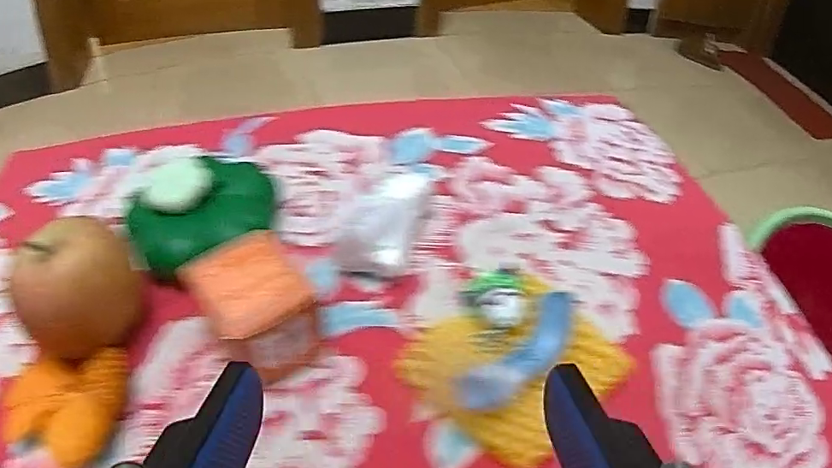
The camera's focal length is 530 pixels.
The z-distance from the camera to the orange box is eight inches.
